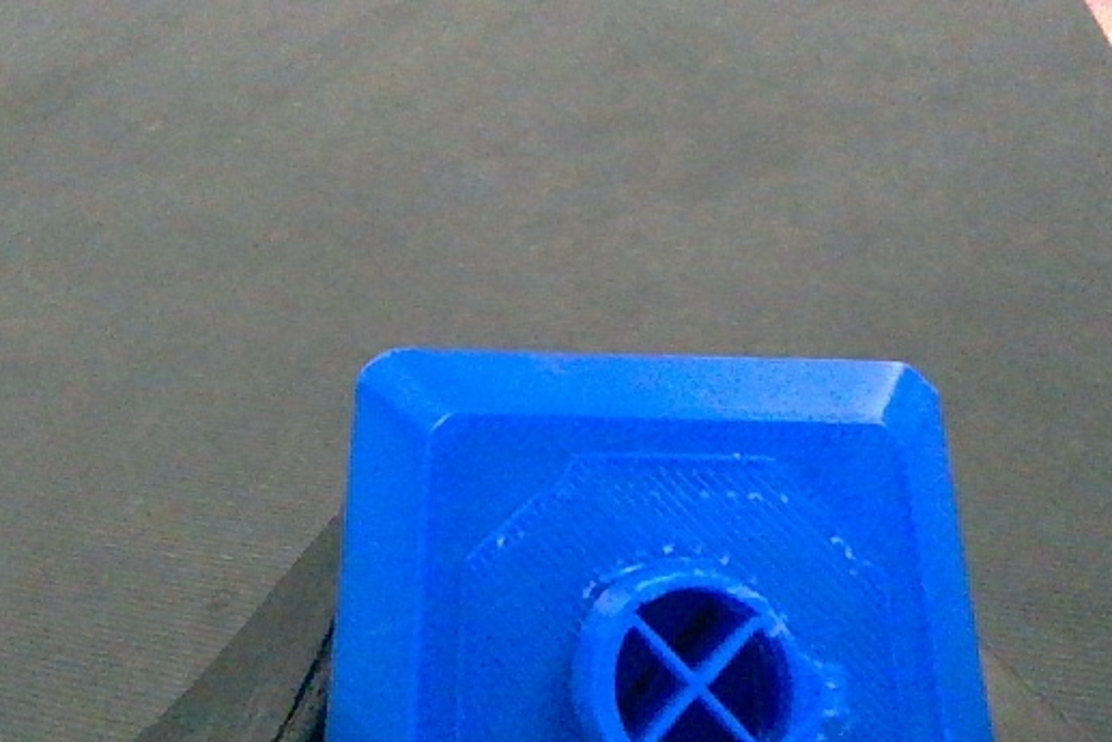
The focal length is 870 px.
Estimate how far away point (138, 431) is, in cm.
38.1
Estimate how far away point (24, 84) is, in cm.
67.7
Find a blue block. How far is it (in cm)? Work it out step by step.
Position in the image: (652, 575)
Endpoints: (343, 571), (964, 571)
Size in the image = 964 − 343 = 621 px
Actual size ≈ 4.6 cm
Distance = focal length × actual size / size in the image = 870 × 4.6 / 621 = 6.4 cm
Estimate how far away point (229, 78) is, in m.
0.638
